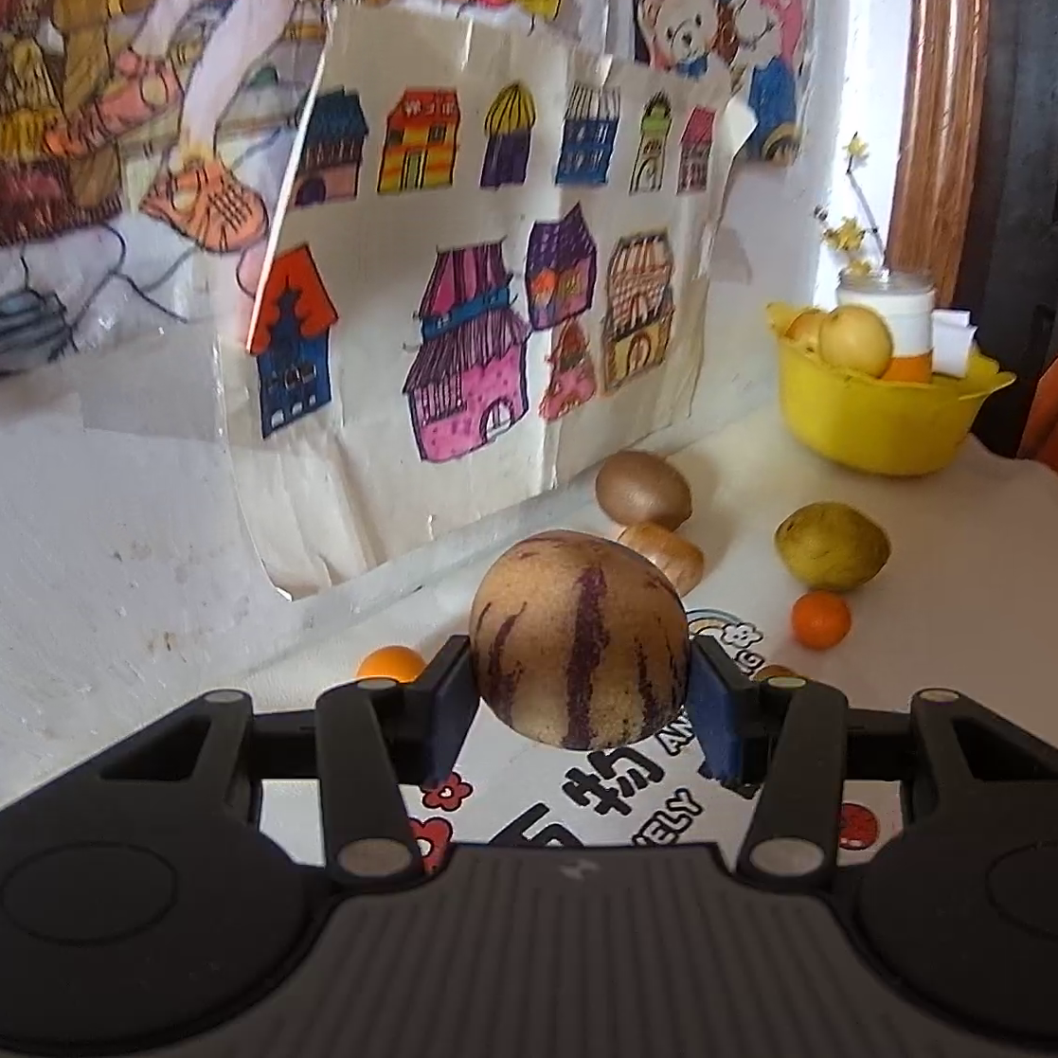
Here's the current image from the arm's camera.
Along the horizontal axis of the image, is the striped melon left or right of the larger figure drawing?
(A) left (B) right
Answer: B
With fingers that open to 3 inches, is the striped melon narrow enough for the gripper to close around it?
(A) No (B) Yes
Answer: B
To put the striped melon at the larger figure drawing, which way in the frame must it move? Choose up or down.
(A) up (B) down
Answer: A
